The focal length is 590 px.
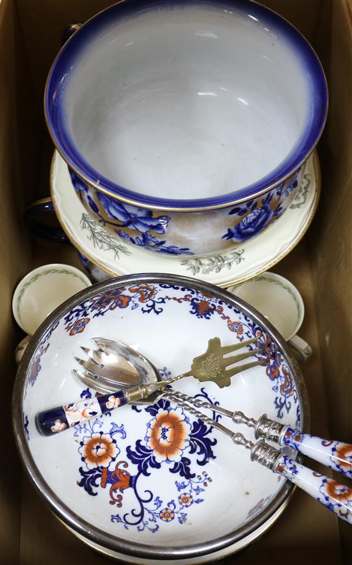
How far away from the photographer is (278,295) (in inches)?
21.1

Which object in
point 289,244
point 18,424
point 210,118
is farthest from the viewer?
point 210,118

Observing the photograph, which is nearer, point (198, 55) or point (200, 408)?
point (200, 408)

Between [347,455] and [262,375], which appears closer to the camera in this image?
[347,455]

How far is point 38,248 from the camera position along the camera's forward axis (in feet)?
1.89

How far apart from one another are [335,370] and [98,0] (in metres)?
0.39

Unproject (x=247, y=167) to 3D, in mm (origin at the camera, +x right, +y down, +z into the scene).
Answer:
(65, -105, 541)

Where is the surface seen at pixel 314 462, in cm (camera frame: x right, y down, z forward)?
(11, 14, 47)

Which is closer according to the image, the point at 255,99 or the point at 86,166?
the point at 86,166

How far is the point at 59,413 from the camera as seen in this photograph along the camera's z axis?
1.35 ft

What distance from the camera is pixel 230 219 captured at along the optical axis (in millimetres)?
414

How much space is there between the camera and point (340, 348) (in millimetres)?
468

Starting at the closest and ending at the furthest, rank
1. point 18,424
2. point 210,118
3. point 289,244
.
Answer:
point 18,424
point 289,244
point 210,118

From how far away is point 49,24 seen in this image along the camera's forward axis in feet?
1.81

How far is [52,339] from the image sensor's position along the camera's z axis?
448 mm

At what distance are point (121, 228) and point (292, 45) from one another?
21cm

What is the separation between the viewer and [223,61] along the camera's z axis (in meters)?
0.55

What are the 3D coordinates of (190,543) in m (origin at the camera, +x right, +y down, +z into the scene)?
(0.01, 0.17, 0.38)

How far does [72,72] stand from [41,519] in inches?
13.6

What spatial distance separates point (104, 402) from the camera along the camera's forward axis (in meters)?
0.41

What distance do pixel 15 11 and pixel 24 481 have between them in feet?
1.33

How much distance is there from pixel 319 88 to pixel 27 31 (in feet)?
0.93

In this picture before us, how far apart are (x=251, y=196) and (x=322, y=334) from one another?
0.59 ft
